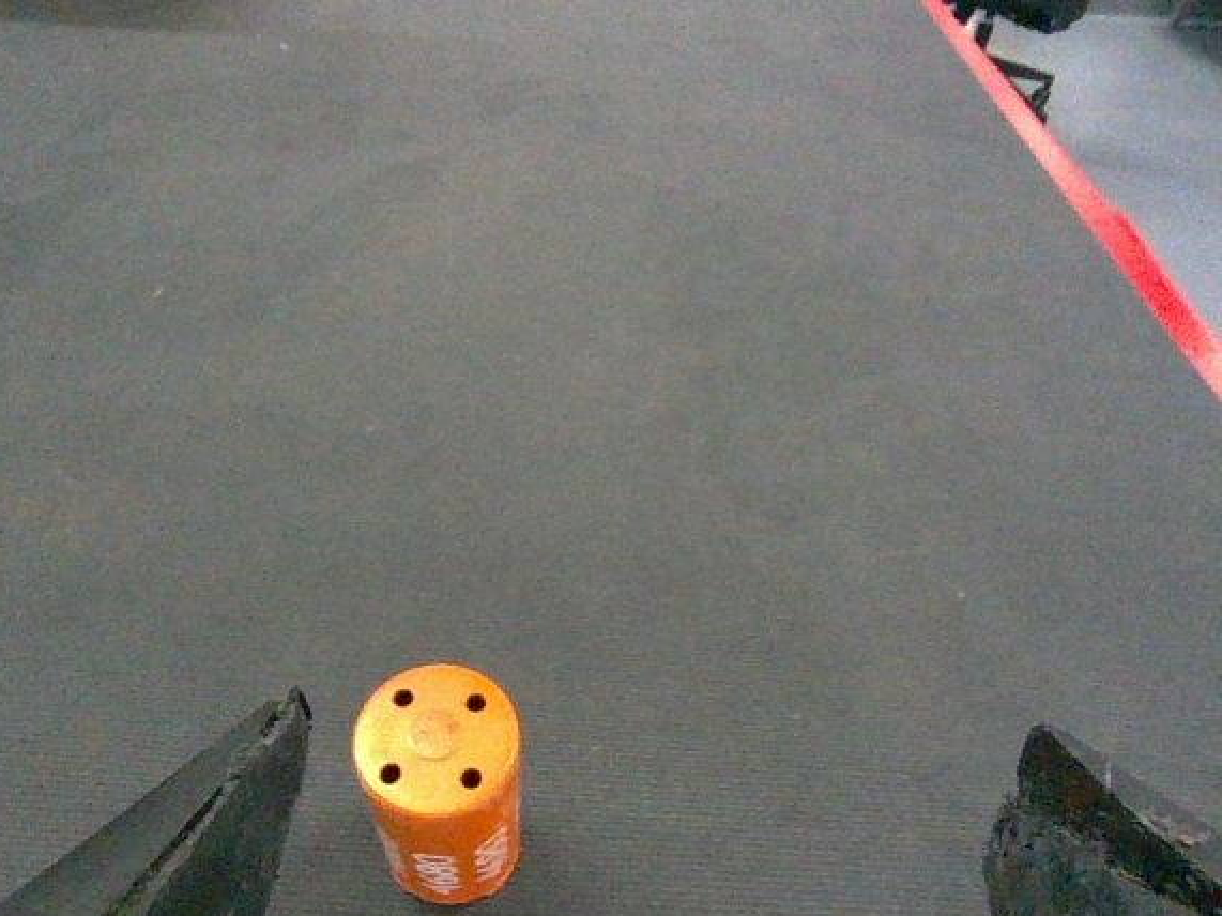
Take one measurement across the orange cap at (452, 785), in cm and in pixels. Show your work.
Actual size ≈ 4.3 cm
Opposite edges: (360, 785), (521, 785)
Size in pixels = 521 − 360 = 161 px
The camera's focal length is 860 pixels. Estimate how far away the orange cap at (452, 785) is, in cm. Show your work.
Distance = focal length × actual size ÷ size in pixels = 860 × 4.3 ÷ 161 = 23.0 cm
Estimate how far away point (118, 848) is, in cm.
7.4
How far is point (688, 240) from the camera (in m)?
0.584
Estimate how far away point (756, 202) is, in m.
0.626
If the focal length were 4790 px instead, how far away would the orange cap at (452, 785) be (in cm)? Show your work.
Distance = focal length × actual size ÷ size in pixels = 4790 × 4.3 ÷ 161 = 127.9 cm
